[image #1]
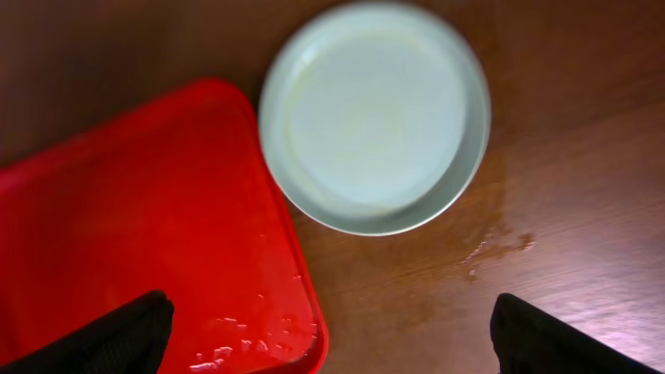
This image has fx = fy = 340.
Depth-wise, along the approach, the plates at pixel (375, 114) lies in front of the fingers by 9.0 inches.
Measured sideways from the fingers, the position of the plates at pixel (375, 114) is 1.6 inches right.
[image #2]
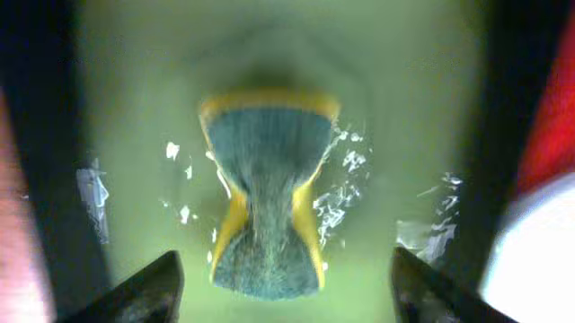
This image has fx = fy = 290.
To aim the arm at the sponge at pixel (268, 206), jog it 0.3 inches left and 0.0 inches up.
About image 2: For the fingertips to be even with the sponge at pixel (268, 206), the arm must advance 1.3 inches.
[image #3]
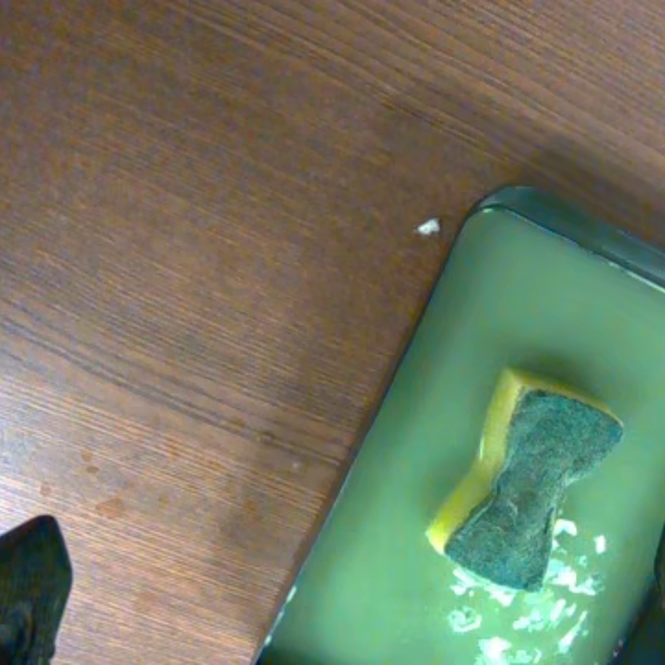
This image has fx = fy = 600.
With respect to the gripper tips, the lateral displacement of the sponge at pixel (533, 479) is 2.9 inches right.
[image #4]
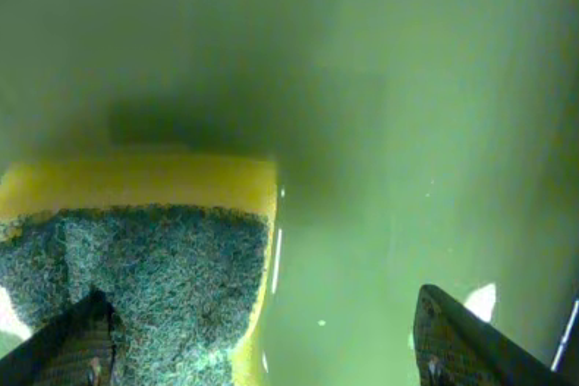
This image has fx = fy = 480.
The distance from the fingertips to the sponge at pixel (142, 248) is 1.1 inches.
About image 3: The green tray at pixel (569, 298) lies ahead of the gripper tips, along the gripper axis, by 7.4 inches.
